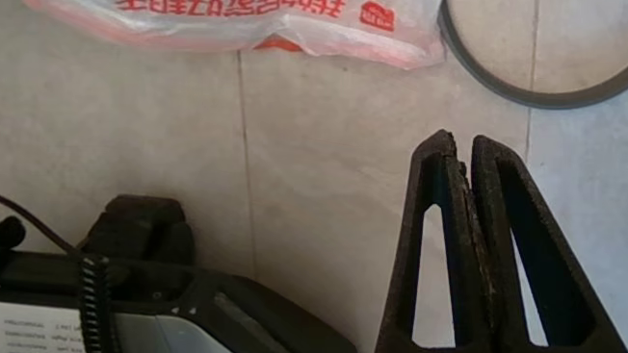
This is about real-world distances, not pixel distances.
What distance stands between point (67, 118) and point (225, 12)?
0.839 feet

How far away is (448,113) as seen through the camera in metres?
0.648

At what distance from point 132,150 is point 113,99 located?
5.9cm

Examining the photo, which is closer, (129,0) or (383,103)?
(129,0)

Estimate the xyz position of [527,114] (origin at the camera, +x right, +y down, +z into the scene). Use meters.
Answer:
(0.228, -0.066, 0.637)

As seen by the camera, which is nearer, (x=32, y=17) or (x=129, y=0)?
(x=129, y=0)

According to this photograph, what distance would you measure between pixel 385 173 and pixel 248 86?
0.175 metres

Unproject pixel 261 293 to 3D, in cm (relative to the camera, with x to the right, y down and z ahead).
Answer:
(-5.6, 12.9, 69.8)

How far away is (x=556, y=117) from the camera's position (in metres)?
0.633

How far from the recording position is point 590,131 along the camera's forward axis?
631 mm

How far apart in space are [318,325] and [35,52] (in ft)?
1.373

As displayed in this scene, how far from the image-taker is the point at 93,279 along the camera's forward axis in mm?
468

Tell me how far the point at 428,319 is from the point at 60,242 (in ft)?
1.412

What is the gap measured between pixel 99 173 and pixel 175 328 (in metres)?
0.306

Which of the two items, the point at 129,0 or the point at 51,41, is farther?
the point at 51,41

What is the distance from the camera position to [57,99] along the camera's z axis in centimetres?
71.5

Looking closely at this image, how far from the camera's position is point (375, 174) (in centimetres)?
68.6

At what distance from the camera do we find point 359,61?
2.118ft

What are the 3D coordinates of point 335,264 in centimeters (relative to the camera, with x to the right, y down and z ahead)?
(2.6, 10.3, 73.2)

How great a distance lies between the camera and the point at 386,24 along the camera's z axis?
1.943 ft

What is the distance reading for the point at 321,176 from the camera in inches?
27.48
